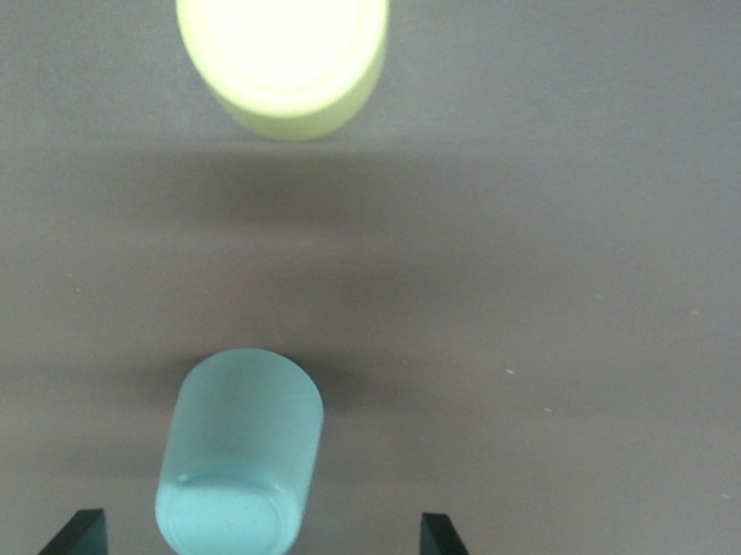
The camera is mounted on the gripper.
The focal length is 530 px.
up/down move to align with the mint cup @ (248,415) (tool frame): Up by 19 mm.
lateral correction for the mint cup @ (248,415): Left.
tool tip to the mint cup @ (248,415) along axis: 57 mm.
